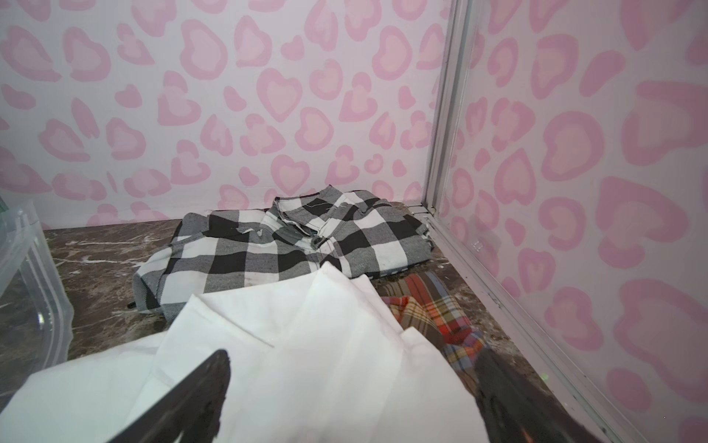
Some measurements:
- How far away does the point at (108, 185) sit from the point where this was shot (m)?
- 0.431 meters.
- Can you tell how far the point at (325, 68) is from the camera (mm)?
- 411 millimeters.
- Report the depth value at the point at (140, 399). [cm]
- 13.8 centimeters.
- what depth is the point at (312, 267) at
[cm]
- 28.5 centimeters.
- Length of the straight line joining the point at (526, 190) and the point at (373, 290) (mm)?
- 264 millimeters.
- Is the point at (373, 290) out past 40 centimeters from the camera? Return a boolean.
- False
